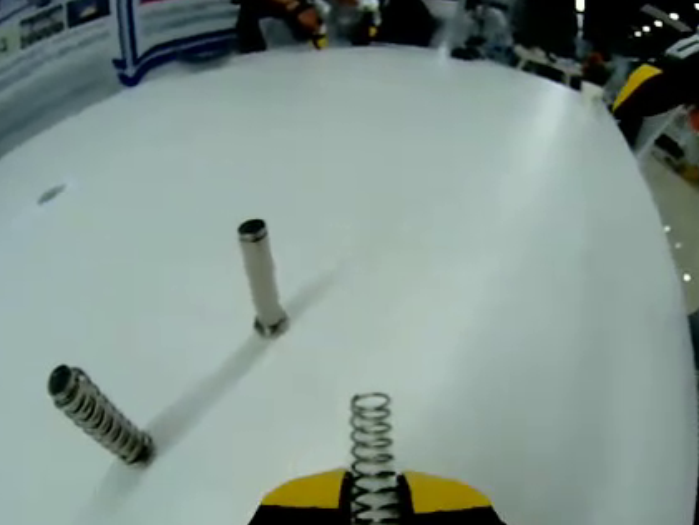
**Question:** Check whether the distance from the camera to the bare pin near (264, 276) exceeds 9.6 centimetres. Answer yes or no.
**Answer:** yes

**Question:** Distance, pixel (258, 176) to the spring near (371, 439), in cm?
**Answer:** It comes to 22.8 centimetres.

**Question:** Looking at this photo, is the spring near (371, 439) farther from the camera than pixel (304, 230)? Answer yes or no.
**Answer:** no

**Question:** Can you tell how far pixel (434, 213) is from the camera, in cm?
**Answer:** Its depth is about 24.6 centimetres.

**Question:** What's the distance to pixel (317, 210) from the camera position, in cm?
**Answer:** 24.3 centimetres from the camera.

